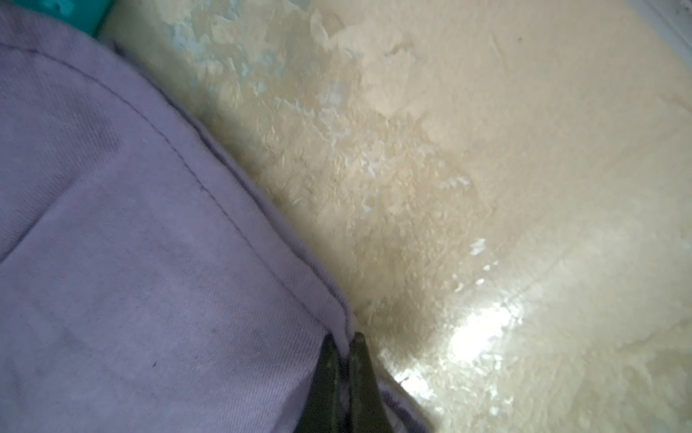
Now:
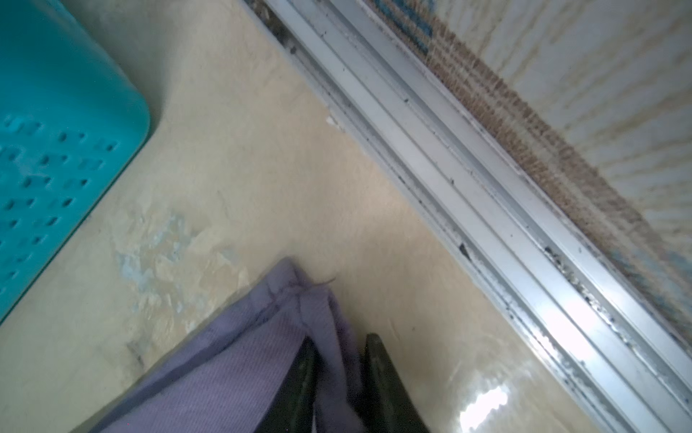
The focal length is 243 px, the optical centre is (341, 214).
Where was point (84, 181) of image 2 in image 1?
out of view
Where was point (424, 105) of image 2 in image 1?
out of view
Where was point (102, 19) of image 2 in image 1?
out of view
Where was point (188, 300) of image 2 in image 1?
[253, 59]
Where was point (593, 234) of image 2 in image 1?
out of view
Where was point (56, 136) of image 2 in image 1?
out of view
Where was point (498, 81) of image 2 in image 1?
out of view
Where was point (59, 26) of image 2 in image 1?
out of view
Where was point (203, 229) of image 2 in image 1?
out of view
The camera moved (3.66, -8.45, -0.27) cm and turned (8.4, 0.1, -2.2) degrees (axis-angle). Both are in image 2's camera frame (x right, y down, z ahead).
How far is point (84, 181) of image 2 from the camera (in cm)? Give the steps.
Match in image 1: out of view, so can't triangulate
Depth by eye ≈ 10.8 cm
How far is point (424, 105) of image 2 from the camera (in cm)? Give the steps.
Match in image 1: out of view, so can't triangulate
Depth by eye ≈ 15.2 cm
